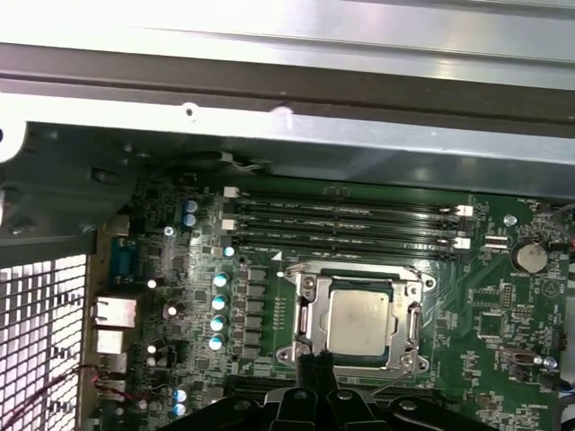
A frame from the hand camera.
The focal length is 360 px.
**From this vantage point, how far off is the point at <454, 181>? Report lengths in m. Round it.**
Relative to the camera, the point at <454, 181> sits at a depth of 0.21 m.

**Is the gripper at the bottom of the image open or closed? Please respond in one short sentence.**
The gripper appears to be closed.

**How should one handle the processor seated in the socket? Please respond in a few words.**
Gently, by its edges.

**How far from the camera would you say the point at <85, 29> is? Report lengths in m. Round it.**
Seen from the camera, the point at <85, 29> lies at a depth of 0.26 m.

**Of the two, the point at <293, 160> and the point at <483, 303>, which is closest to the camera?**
Between the point at <293, 160> and the point at <483, 303>, the one closer to the camera is the point at <293, 160>.

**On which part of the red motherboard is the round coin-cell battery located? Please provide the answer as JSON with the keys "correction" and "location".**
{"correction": "The motherboard is green, not red.", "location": "right side"}

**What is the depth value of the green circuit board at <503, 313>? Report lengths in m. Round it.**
The z-distance from the camera to the green circuit board at <503, 313> is 0.24 m.

